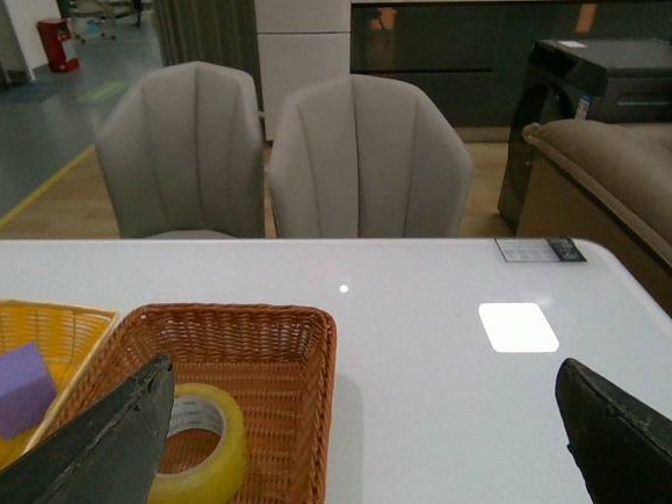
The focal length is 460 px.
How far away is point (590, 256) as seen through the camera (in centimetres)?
80.0

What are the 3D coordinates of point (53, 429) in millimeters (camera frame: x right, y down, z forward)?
(-252, 158, 400)

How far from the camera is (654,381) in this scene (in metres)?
0.558

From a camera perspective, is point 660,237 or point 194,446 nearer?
point 194,446

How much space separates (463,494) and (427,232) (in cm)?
74.6

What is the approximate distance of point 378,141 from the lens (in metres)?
1.048

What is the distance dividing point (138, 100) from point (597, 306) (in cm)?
114.7

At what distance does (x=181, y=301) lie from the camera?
0.664m

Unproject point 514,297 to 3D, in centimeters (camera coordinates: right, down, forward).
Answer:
(26.8, 6.9, 69.6)

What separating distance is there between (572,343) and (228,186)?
36.60 inches

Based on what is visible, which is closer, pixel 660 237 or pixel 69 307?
pixel 69 307

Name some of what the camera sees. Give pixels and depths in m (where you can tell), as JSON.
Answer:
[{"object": "brown basket", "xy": [294, 365], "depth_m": 0.531}, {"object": "tape", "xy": [200, 459]}]

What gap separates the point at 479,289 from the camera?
71.5cm

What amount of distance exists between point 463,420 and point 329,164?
0.691 meters

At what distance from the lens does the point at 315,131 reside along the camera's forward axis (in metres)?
1.028

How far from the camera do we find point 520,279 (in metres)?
0.737

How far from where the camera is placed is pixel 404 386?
0.528m

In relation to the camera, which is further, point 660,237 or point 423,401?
point 660,237
